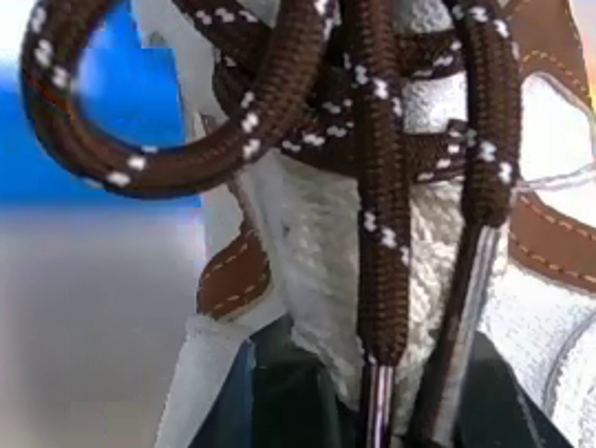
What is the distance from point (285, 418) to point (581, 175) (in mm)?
62

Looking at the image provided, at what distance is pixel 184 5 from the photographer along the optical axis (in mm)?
73

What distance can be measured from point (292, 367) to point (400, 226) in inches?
0.62

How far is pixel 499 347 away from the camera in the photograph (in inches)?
3.45

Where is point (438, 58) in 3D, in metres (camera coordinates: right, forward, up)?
(0.012, 0.077, 0.014)

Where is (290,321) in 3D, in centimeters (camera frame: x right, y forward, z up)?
(-0.1, 8.3, -0.9)

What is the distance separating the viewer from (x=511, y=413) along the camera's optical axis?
7.0cm

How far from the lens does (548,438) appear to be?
6.9 cm

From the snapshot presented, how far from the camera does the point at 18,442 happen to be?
0.237m

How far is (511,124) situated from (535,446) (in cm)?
2.6

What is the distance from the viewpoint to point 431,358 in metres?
0.071

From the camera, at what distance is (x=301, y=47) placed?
0.067 meters

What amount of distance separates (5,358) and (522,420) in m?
0.219

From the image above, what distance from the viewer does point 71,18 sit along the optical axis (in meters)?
0.062

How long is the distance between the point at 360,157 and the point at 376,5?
1.2 cm

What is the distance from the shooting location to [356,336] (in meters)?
0.074

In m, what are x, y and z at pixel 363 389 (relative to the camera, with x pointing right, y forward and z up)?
(0.005, 0.070, -0.013)
